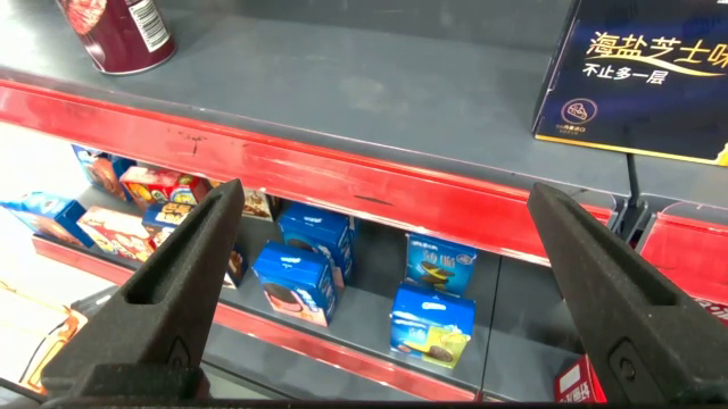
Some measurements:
Need to know if the surface at (x=501, y=96) is further from the camera than the dark blue box at (x=647, y=80). Yes or no?
yes
How far from the dark blue box at (x=647, y=80) is the surface at (x=265, y=308)? Answer in a sentence.
The straight-line distance between the surface at (x=265, y=308) and the dark blue box at (x=647, y=80) is 529 millimetres.
how far away is the surface at (x=72, y=43) from the camera in this shot
Answer in a sentence.
The distance between the lens and the surface at (x=72, y=43) is 331 millimetres.
What distance separates the surface at (x=265, y=308) from the camera? Answer in a sentence.
Looking through the camera, the surface at (x=265, y=308) is about 571 millimetres away.
Can you tell how far the surface at (x=94, y=263) is from the camera? Answer in a sentence.
Measured from the camera, the surface at (x=94, y=263) is 659 millimetres away.
how far away is the surface at (x=709, y=213) from the camera in this shot
Answer in a sentence.
The range from the camera to the surface at (x=709, y=213) is 180 millimetres.
Estimate depth: the surface at (x=271, y=106). Answer in a sentence.
Seen from the camera, the surface at (x=271, y=106) lies at a depth of 255 millimetres.
